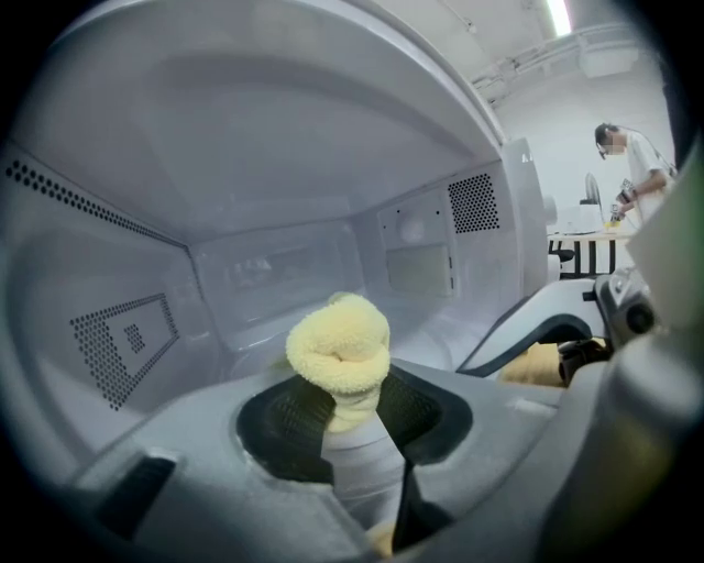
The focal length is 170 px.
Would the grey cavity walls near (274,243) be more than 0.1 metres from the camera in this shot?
yes
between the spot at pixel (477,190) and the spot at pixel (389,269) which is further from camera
the spot at pixel (389,269)
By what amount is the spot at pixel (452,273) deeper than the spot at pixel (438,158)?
~0.060 metres
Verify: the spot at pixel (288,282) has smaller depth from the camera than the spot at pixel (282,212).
no
